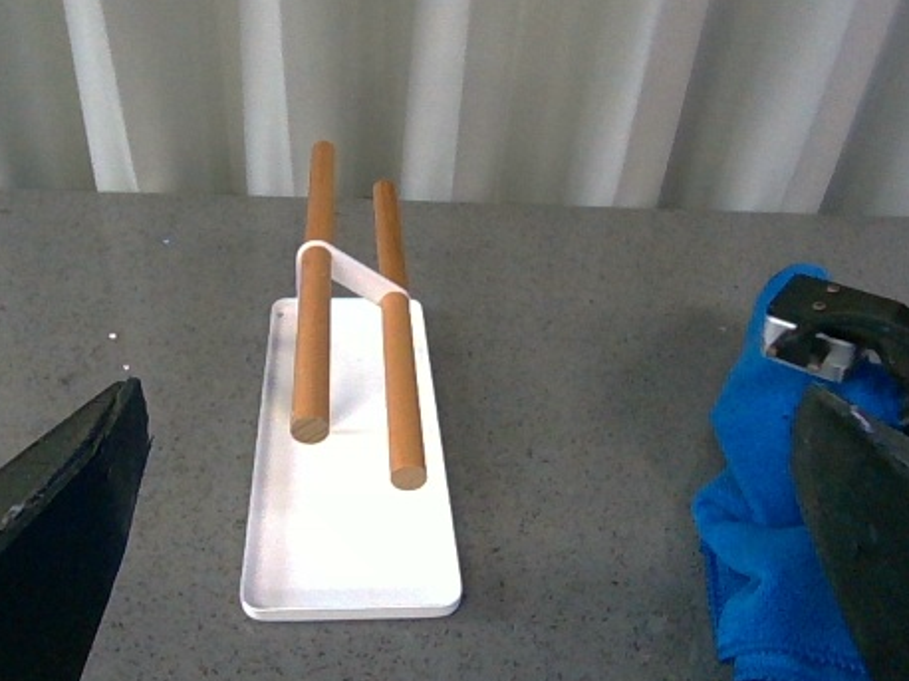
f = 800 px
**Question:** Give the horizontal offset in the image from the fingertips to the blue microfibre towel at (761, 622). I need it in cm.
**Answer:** 14.6 centimeters to the right

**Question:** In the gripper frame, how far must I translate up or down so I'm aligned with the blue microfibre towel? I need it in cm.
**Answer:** 22.9 centimeters down

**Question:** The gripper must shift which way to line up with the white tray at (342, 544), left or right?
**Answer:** left

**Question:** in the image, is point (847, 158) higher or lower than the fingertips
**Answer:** higher

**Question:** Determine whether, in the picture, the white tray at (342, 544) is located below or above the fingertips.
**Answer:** below

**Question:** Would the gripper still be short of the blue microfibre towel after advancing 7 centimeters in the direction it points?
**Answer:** yes

